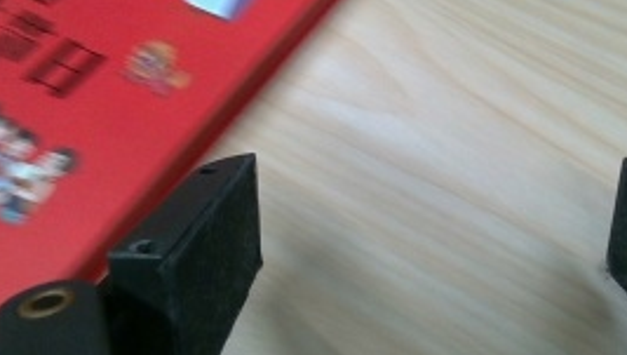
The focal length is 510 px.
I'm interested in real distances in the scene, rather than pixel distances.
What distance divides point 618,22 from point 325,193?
9.8 centimetres

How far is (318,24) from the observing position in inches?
5.70

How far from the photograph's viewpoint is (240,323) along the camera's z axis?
0.110 metres

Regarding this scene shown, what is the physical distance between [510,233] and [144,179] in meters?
0.081

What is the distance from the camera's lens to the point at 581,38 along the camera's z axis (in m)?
0.132

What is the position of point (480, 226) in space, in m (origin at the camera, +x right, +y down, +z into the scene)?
(0.038, 0.011, 0.112)

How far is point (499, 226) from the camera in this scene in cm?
11.1

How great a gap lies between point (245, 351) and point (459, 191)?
0.189 feet

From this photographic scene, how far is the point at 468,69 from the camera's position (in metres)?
0.132

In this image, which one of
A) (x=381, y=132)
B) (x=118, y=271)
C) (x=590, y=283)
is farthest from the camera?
(x=381, y=132)

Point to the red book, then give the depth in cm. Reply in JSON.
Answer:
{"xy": [29, 43], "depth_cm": 13.5}

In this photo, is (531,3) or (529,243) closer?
(529,243)

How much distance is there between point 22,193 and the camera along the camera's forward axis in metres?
0.115

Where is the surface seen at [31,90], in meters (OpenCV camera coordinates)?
(-0.065, -0.021, 0.128)

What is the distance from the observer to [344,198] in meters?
0.119

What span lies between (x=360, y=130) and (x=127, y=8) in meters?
0.069

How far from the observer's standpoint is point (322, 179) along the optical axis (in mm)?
122

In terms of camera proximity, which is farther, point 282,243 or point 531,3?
point 531,3
